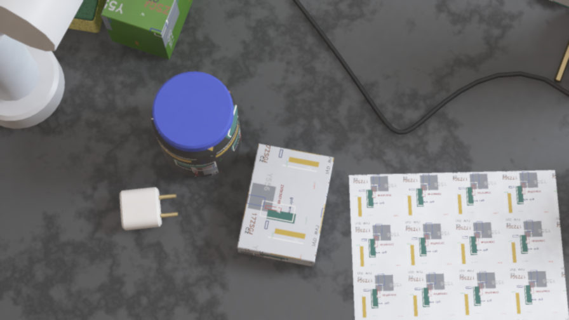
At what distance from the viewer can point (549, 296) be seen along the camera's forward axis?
3.390ft

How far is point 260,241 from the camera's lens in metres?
1.020

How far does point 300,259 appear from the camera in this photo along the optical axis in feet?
3.332

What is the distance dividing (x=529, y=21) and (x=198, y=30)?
0.351 m

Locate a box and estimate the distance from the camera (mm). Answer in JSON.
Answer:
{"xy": [285, 205], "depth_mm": 1029}

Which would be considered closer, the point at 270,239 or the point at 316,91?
the point at 270,239

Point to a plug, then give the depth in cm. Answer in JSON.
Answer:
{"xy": [143, 208], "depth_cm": 103.8}

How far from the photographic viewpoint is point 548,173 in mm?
1066

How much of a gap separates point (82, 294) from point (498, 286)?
0.412m

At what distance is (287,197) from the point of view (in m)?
1.031

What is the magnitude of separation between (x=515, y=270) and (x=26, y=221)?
1.616ft

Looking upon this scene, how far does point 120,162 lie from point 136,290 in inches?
5.24

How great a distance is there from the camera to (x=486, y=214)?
41.53 inches

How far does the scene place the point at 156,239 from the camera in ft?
3.446

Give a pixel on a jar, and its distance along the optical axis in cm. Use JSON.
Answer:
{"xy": [196, 124], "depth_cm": 97.4}

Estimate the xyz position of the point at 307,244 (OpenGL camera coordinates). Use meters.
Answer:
(0.023, -0.083, -1.019)

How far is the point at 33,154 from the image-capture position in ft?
3.523

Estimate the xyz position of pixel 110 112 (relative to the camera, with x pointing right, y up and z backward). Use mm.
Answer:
(-180, 50, -1085)
